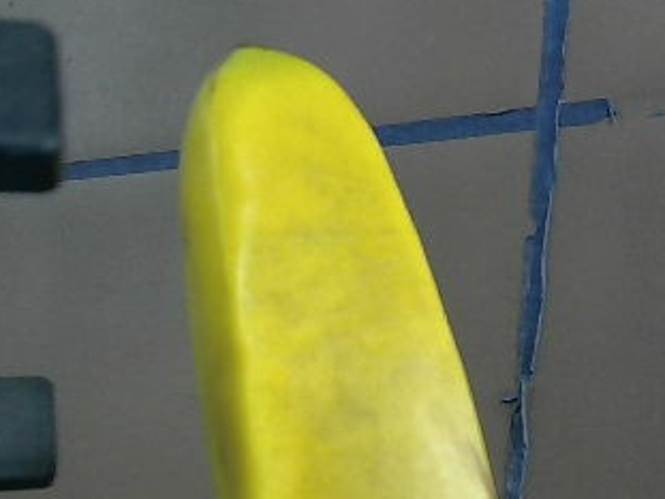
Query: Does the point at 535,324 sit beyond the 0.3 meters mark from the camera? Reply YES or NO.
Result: YES
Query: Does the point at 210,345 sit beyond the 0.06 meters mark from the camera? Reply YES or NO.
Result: YES
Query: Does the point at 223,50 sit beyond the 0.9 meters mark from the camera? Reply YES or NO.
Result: NO
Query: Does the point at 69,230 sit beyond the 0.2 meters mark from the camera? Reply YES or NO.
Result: YES
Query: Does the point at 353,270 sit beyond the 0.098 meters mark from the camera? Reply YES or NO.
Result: YES
